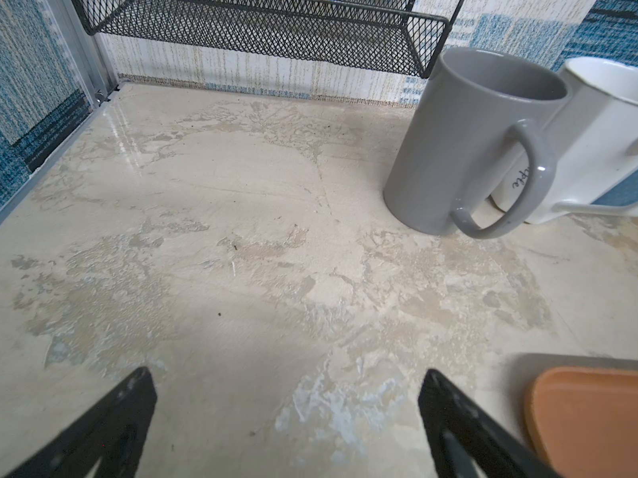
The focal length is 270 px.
How far would my fingertips travel in a straight line to get to the white mug at (x=606, y=136)? roughly 10.1 in
